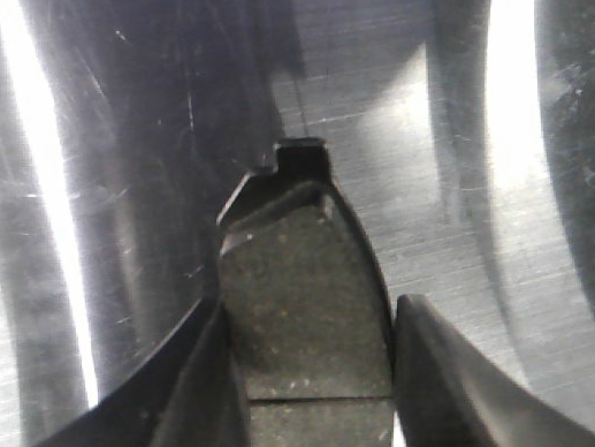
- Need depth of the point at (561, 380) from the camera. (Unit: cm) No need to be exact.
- Approx. 19 cm.
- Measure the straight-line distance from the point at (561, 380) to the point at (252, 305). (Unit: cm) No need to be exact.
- Approx. 12 cm.
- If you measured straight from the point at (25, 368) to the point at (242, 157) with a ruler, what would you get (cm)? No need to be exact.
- Approx. 9 cm.
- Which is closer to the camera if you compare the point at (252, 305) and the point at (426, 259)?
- The point at (252, 305).
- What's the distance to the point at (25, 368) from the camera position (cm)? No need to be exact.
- Approx. 17 cm.
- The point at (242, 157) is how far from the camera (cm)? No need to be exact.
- Approx. 18 cm.
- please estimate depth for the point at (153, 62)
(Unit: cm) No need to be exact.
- Approx. 18 cm.
